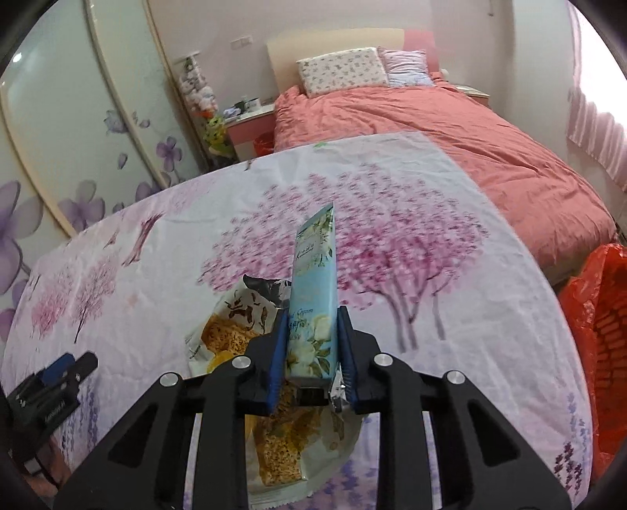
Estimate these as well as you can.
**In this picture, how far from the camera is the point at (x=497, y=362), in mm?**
It's 111 millimetres away.

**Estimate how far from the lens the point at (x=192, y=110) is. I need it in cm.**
Depth: 163.8 centimetres.

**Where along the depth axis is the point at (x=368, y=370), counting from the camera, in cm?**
Somewhere near 7.3 centimetres.

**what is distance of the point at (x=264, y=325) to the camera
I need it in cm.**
13.7 centimetres.

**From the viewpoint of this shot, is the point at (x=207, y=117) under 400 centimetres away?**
yes

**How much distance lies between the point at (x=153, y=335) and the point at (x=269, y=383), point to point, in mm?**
Roughly 168 millimetres.

